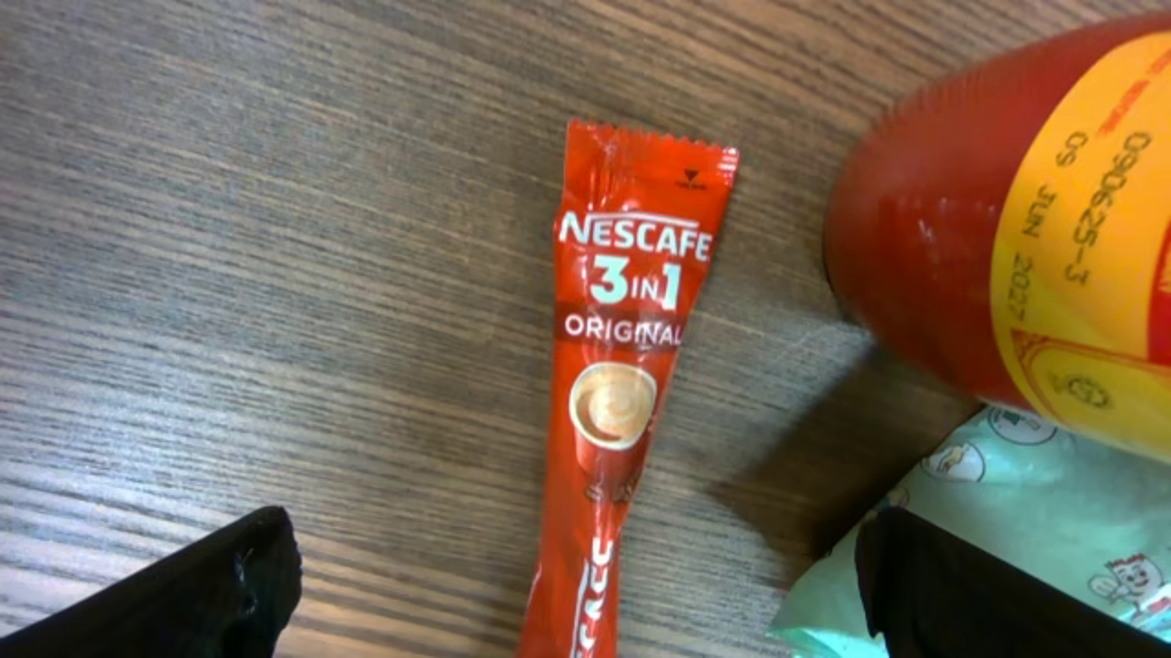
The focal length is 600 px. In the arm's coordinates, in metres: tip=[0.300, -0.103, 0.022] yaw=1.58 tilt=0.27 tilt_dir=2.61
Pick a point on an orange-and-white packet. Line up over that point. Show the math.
Orange-and-white packet: pixel (648, 181)
Spot straight below the gripper: (566, 474)
Offset right in the picture ≈ 0.015 m
Offset up in the picture ≈ 0.057 m
Picture right, in the arm's axes = (cos(yaw), sin(yaw)) = (cos(1.58), sin(1.58)) = (-0.009, 1.000)
Picture up, in the arm's axes = (-sin(yaw), cos(yaw)) = (-1.000, -0.009)
Move = offset right × picture right + offset up × picture up = 0.015 × (-0.009, 1.000) + 0.057 × (-1.000, -0.009) = (-0.057, 0.014) m
New position = tip + move = (0.300, -0.103) + (-0.057, 0.014) = (0.243, -0.089) m
Distance to move = √((-0.057)² + 0.014²) = 0.059 m
Lined up before moving (within 0.02 m)? 0.059 ≥ 0.02, so no
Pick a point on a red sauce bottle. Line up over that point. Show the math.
Red sauce bottle: pixel (937, 165)
Spot straight below the gripper: (566, 474)
Offset right in the picture ≈ 0.052 m
Offset up in the picture ≈ 0.060 m
Picture right, in the arm's axes = (cos(yaw), sin(yaw)) = (cos(1.58), sin(1.58)) = (-0.009, 1.000)
Picture up, in the arm's axes = (-sin(yaw), cos(yaw)) = (-1.000, -0.009)
Move = offset right × picture right + offset up × picture up = 0.052 × (-0.009, 1.000) + 0.060 × (-1.000, -0.009) = (-0.060, 0.051) m
New position = tip + move = (0.300, -0.103) + (-0.060, 0.051) = (0.240, -0.052) m
Distance to move = √((-0.060)² + 0.051²) = 0.079 m
Lined up before moving (within 0.02 m)? 0.079 ≥ 0.02, so no
